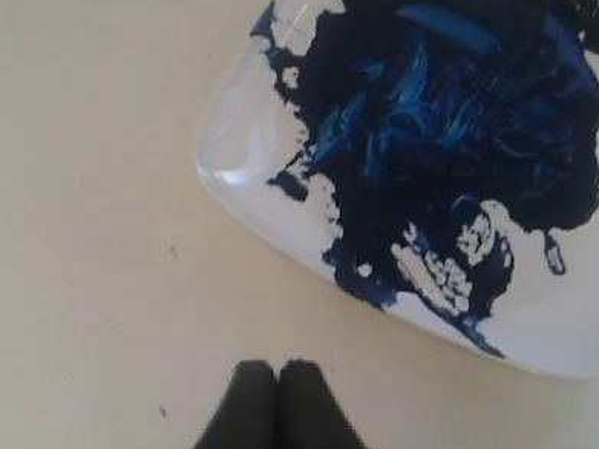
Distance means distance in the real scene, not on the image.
Kindly provide the distance between the spot at pixel 474,129 and the spot at pixel 366,132.
Estimated: 0.058 m.

Please compute the straight-line distance between the spot at pixel 150,127 and the spot at pixel 6,288.
It's about 0.110 m.

What's the camera's distance to the spot at pixel 150,127?
Looks like 0.396 m.

Camera-to-spot at pixel 273,290 range?
Looks like 0.370 m.

Guess how far the spot at pixel 474,129 is from the lens.
The camera is 0.412 m from the spot at pixel 474,129.

So how far away from us is the spot at pixel 6,288 in this picture?
Roughly 0.351 m from the viewpoint.

Camera-to-spot at pixel 366,132 range?
Depth: 0.406 m.

Say whether the spot at pixel 546,301 is located less than 0.9 m from the camera that shot this. True or false?
true

